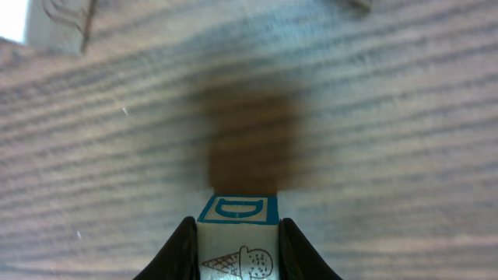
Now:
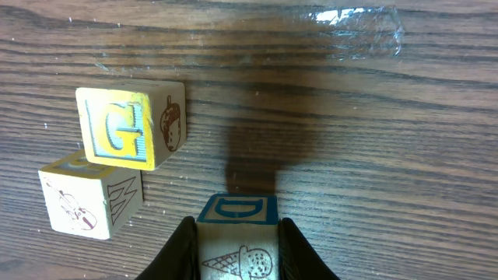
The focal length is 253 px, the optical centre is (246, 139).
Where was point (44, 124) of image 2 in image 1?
out of view
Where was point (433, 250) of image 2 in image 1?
out of view
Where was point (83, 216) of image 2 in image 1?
out of view
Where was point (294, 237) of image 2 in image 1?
on the gripper
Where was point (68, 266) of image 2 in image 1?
out of view
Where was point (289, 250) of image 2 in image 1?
on the gripper
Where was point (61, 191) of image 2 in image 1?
out of view
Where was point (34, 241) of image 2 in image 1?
out of view
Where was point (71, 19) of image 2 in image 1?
out of view
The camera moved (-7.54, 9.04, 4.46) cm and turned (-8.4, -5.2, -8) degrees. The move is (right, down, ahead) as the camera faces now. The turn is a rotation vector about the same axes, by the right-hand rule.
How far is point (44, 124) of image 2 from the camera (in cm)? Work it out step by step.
Match in image 1: out of view, so can't triangulate
Estimated depth ≈ 13.5 cm
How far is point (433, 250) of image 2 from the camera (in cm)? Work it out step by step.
Match in image 1: out of view, so can't triangulate
Estimated depth ≈ 11.8 cm
